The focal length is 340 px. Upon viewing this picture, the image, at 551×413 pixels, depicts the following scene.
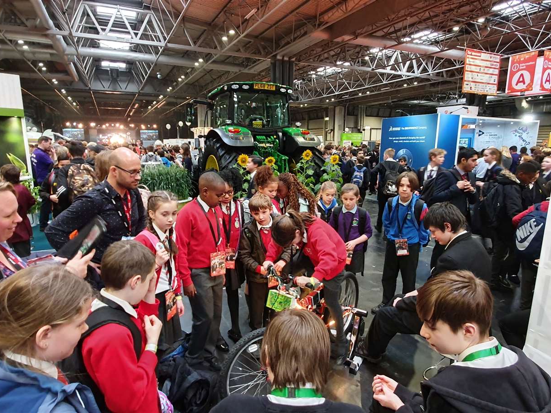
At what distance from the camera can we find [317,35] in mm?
9503

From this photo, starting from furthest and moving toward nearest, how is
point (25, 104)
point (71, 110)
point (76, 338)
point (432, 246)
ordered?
1. point (71, 110)
2. point (25, 104)
3. point (432, 246)
4. point (76, 338)

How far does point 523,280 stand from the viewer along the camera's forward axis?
3385mm

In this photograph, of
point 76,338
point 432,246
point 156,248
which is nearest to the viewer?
point 76,338

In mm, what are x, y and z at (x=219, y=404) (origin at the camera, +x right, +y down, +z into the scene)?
(-173, 598, 1018)

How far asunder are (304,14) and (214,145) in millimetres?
4717

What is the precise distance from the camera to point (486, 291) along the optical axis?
137 centimetres

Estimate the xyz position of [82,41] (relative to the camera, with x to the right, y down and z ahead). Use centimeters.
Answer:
(-698, -596, 1197)

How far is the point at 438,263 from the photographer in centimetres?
237

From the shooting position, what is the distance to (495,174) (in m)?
5.40

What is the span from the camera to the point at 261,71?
47.7ft

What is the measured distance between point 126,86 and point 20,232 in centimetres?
1919

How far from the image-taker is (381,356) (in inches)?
113

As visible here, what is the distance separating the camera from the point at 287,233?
7.51ft

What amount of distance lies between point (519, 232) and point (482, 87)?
8144 millimetres

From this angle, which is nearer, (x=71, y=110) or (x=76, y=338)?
(x=76, y=338)

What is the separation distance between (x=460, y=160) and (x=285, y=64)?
8.07m

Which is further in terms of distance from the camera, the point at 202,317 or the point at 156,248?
the point at 202,317

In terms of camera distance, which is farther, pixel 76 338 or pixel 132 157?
pixel 132 157

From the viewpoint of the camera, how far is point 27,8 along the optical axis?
901 cm

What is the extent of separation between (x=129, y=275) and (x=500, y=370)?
4.70 ft

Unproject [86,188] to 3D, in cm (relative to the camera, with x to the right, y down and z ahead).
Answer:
(-199, -19, 350)

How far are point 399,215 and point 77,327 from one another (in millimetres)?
3232
